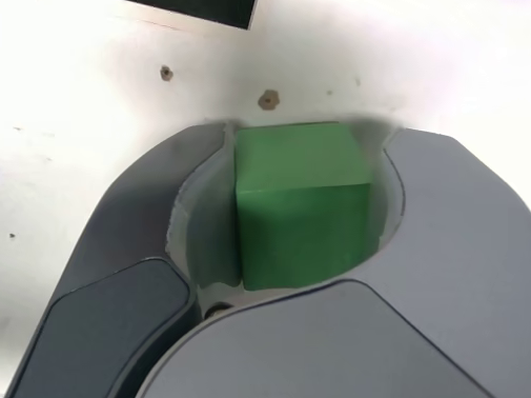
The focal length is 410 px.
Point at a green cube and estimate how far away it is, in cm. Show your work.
Position in the image: (302, 175)
Edges: (237, 209), (368, 201)
Size in the image = √((368 − 237)² + (209 − 201)²) = 131 px
True size ≈ 3.7 cm
Distance = focal length × true size / size in the image = 410 × 3.7 / 131 = 11.6 cm
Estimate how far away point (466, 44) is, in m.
0.144
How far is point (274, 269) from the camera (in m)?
0.123
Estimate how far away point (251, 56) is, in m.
0.143
